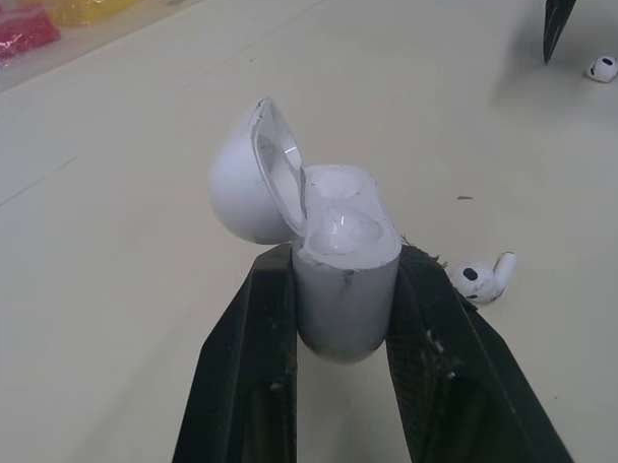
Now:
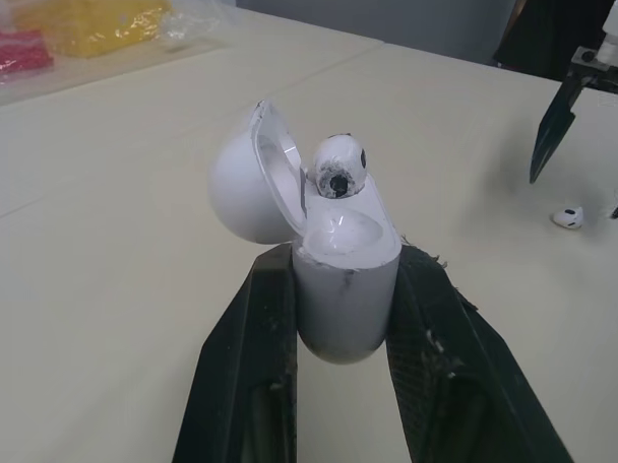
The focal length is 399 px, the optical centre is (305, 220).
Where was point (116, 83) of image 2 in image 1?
[122, 43]
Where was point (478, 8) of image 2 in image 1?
out of view
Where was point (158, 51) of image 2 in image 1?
[159, 3]
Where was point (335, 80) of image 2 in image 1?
[350, 6]
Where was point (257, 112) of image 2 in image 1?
on the gripper
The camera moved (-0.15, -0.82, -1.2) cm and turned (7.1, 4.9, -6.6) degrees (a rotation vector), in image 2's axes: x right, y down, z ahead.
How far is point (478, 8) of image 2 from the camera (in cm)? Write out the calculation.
Same point in image 1: out of view, so can't triangulate
Depth by eye ≈ 85.6 cm
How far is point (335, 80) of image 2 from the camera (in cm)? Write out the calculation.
Same point in image 1: (350, 6)
Lens distortion: small
Without the rotation = (350, 6) rotated by (-7.1, -4.9, 6.6) degrees = (334, 71)
Disparity in y = 71 - 80 = -9 px, too small to triangulate
Depth by eye ≈ 46.6 cm
